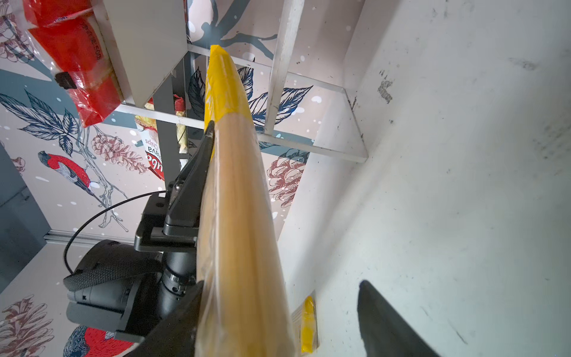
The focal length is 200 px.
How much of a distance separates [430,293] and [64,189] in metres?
1.083

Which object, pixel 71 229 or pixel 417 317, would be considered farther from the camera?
pixel 71 229

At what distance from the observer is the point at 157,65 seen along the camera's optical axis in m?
0.285

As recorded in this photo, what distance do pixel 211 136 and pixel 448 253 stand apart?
21.9cm

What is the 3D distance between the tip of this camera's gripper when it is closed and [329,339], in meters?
0.326

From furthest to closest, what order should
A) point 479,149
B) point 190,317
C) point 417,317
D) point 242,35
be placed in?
1. point 242,35
2. point 417,317
3. point 479,149
4. point 190,317

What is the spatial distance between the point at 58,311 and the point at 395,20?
121.1cm

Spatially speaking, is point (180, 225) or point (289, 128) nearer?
point (180, 225)

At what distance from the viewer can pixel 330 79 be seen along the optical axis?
52.8 centimetres

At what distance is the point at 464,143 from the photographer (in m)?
0.172

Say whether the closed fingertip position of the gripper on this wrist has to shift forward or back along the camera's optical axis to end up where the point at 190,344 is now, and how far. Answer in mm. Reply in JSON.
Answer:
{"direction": "back", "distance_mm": 18}

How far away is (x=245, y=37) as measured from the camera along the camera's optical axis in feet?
1.565

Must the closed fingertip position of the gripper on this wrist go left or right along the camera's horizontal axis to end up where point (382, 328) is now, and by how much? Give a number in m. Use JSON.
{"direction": "right", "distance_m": 0.037}

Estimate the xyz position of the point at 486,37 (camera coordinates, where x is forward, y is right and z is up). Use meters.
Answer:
(0.168, 0.170, 0.109)

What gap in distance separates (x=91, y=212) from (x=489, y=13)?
116.0 centimetres

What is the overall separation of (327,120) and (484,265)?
0.415 m

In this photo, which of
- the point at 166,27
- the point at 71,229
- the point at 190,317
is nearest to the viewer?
the point at 190,317

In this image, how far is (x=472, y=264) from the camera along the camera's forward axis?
0.152m

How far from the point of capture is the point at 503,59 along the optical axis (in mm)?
154

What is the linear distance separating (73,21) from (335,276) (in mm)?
428

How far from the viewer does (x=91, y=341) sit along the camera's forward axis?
2.167 ft

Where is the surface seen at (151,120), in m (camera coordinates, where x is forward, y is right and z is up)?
(0.455, -0.303, 0.118)

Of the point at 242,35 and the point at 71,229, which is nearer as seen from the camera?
the point at 242,35

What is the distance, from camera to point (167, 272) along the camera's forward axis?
18.7 cm

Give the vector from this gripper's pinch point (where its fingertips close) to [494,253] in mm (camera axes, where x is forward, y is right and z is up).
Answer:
(46, 149, -1)

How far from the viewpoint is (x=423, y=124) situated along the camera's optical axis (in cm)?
21.8

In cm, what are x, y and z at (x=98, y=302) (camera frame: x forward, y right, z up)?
(18.7, -17.3, -11.1)
